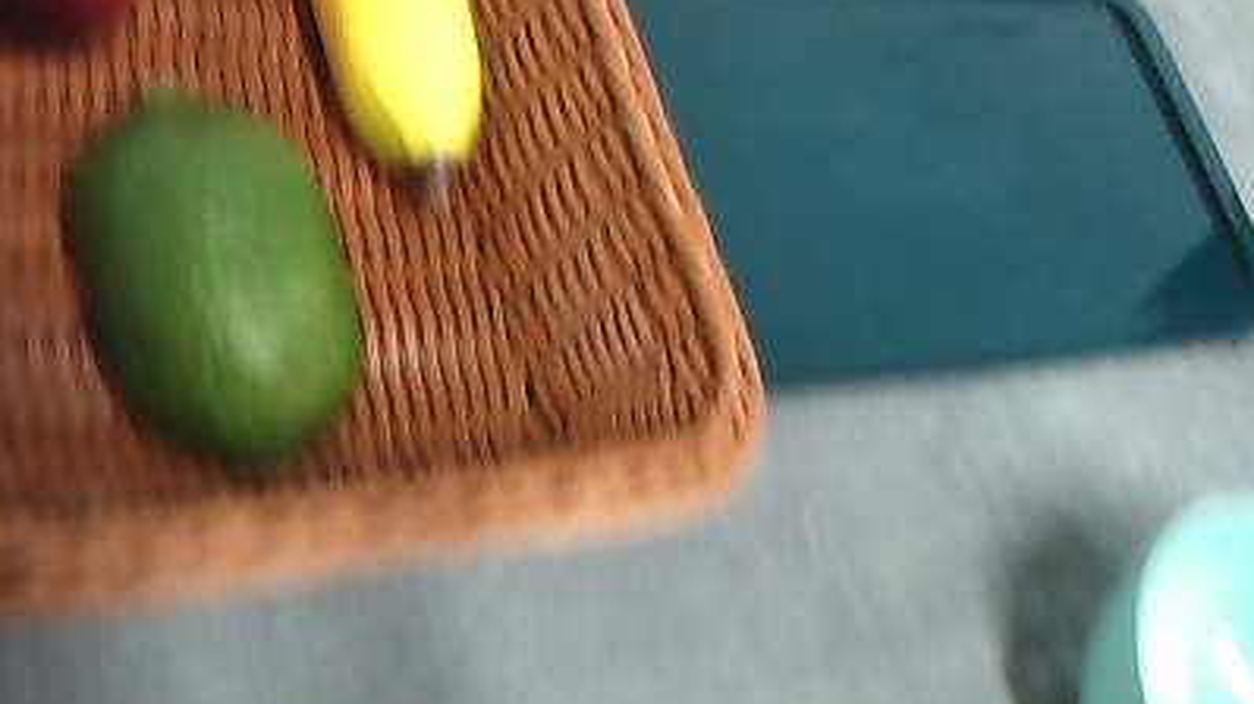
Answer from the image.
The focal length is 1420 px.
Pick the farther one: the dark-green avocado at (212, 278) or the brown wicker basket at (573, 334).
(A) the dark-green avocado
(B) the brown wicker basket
(B) the brown wicker basket
